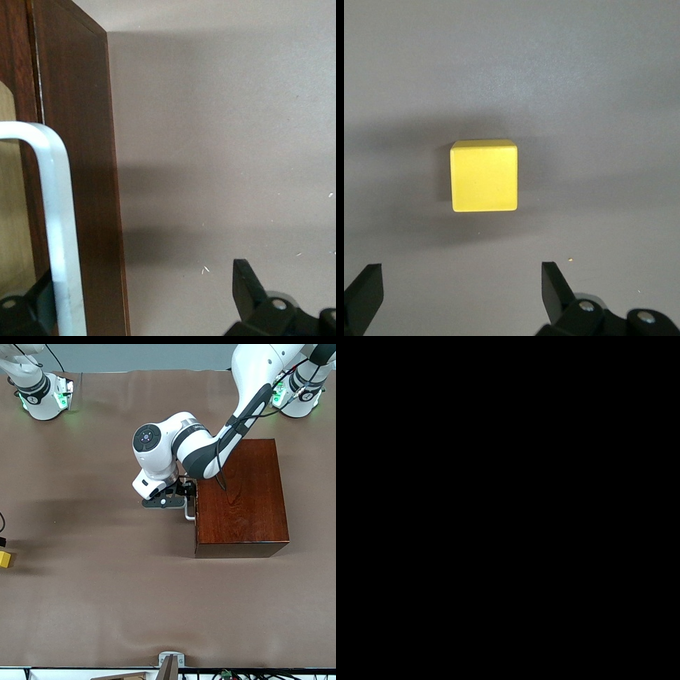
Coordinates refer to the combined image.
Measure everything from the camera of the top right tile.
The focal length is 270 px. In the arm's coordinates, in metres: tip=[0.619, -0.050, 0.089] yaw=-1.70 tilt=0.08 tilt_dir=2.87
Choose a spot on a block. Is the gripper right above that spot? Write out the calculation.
Block: pixel (484, 176)
Spot straight below the gripper: (468, 212)
Offset right in the picture ≈ 0.014 m
Offset up in the picture ≈ 0.046 m
Picture right, in the arm's axes = (cos(yaw), sin(yaw)) = (cos(-1.70), sin(-1.70)) = (-0.129, -0.992)
Picture up, in the arm's axes = (-sin(yaw), cos(yaw)) = (0.992, -0.129)
Move = offset right × picture right + offset up × picture up = 0.014 × (-0.129, -0.992) + 0.046 × (0.992, -0.129) = (0.044, -0.020) m
Target = tip + move = (0.619, -0.050) + (0.044, -0.020) = (0.663, -0.070) m
Length of the move = √(0.044² + (-0.020)²) = 0.048 m
Lined up (within 0.02 m)? 0.048 ≥ 0.02, so no
